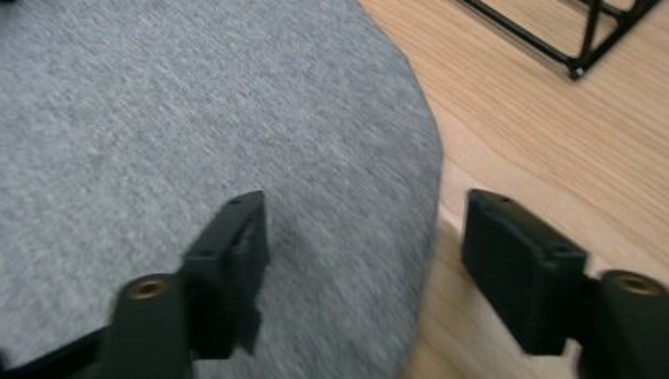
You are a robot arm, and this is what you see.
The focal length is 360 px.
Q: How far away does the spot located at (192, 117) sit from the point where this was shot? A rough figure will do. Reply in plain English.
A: Estimated at 127 millimeters.
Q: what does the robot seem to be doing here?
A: maybe reaching for some fabric
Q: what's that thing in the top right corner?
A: it's part of something made of thin black wire, maybe a rack or basket.
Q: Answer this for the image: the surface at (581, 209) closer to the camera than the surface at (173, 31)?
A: yes
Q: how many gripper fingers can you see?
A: there are two gripper fingers in view.
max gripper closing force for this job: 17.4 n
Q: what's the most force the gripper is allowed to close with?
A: the gripper can close with at most 17.4 n.
